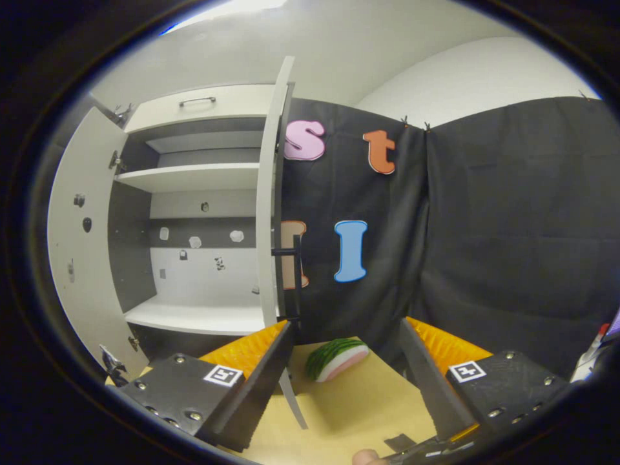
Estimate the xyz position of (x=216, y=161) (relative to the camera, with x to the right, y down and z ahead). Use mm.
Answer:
(-301, -251, 569)

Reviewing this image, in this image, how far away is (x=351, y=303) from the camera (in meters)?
0.753

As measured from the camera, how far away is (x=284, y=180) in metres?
0.689

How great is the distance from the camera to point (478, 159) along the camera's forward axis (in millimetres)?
577

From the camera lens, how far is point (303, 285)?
709 millimetres

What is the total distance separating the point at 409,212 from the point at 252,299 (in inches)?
27.86

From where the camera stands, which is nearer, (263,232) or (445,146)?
(263,232)

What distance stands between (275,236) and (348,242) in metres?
0.440

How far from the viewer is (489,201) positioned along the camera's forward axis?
1.760 ft

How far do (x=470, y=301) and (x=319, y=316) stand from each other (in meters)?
0.592

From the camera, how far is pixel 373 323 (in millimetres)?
771

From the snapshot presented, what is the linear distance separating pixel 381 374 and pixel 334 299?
0.401 metres

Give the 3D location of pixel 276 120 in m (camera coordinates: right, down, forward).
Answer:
(-0.043, -0.143, 0.200)

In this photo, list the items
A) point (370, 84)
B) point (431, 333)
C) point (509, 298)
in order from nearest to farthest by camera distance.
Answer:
point (431, 333), point (509, 298), point (370, 84)

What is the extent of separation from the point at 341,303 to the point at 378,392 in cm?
42.4

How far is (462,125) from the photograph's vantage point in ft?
2.070

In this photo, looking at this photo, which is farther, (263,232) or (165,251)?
(165,251)

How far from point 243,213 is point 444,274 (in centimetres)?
79.5

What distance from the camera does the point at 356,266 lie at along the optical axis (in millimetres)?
752

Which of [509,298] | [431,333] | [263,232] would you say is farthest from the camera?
[509,298]

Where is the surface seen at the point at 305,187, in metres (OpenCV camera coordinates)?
(-0.020, -0.178, 0.706)

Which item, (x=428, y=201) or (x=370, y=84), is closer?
(x=428, y=201)

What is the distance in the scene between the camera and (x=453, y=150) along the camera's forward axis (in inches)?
27.14
